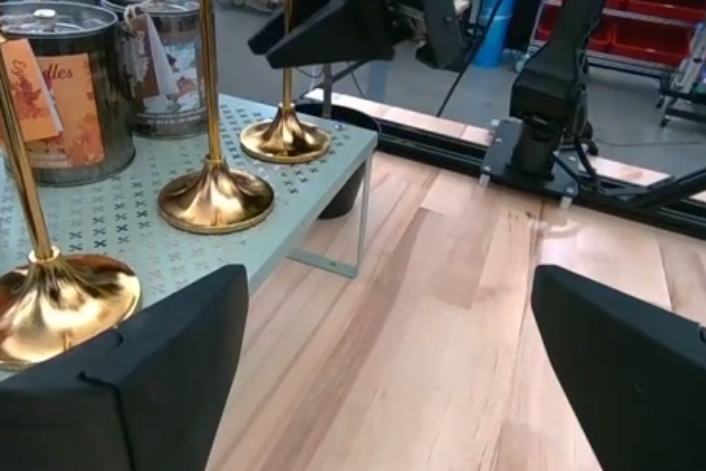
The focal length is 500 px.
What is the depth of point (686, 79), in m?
3.640
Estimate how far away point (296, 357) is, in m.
0.400
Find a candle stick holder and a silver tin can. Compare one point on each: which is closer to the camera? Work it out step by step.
Candle stick holder: pixel (61, 298), depth ≈ 20.0 cm
Silver tin can: pixel (68, 30), depth ≈ 27.0 cm
Comparison: 20.0 < 27.0
Answer: candle stick holder
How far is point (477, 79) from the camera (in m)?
3.637
